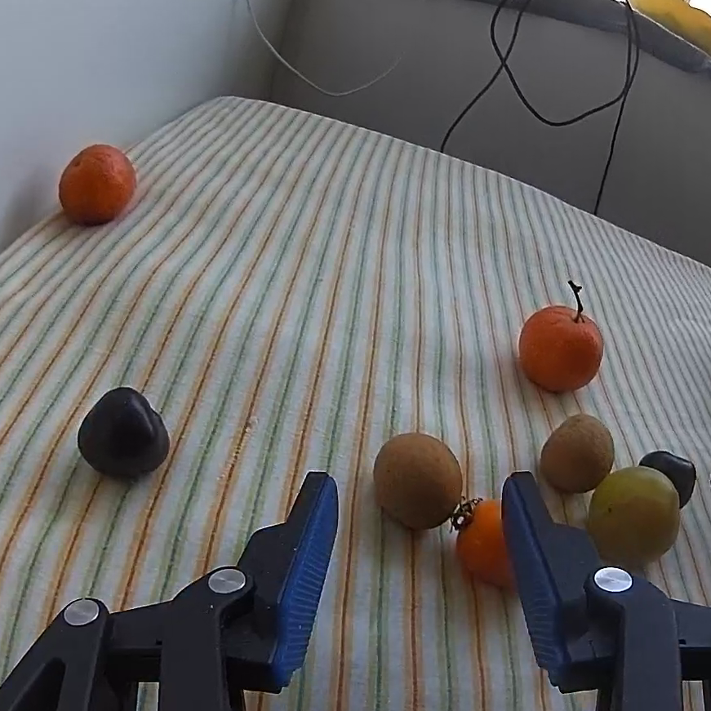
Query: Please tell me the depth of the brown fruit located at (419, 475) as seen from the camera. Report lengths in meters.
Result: 0.134m
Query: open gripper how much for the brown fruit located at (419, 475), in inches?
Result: 1.0in
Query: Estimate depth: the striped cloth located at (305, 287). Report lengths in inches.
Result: 8.0in
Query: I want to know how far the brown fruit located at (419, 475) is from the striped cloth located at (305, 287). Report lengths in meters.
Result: 0.103m
